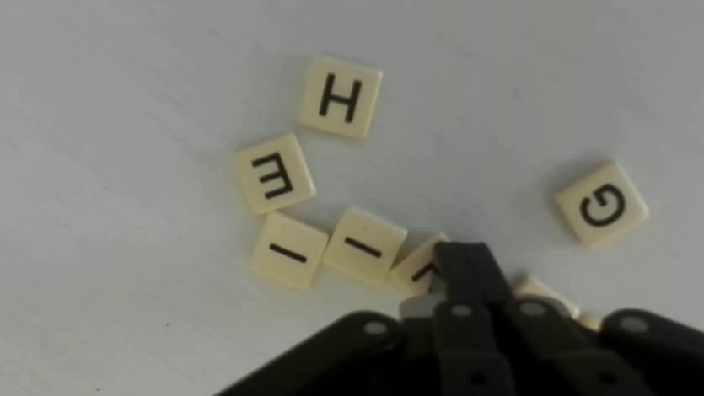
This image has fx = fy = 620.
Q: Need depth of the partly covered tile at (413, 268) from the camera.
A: I'd say 175mm.
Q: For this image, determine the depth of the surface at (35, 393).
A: Maybe 197mm.
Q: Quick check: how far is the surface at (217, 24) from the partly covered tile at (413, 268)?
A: Around 85mm.
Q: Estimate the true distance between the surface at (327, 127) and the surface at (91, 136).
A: Just about 67mm.
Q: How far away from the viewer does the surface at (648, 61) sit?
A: I'd say 158mm.
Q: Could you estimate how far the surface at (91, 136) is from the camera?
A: 173mm from the camera.
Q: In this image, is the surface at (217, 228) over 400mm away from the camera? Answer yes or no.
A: No.
